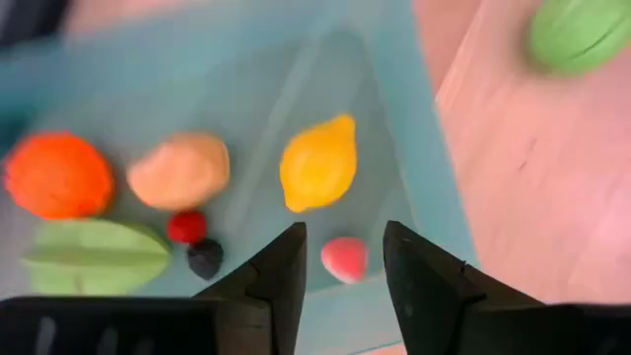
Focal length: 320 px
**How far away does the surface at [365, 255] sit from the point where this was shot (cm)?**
21.3

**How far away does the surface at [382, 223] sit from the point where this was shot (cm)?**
21.7

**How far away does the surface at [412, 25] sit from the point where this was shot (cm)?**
20.5

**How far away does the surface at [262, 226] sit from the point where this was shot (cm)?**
21.7

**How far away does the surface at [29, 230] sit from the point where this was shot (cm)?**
21.7

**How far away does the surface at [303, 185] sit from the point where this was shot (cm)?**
16.0

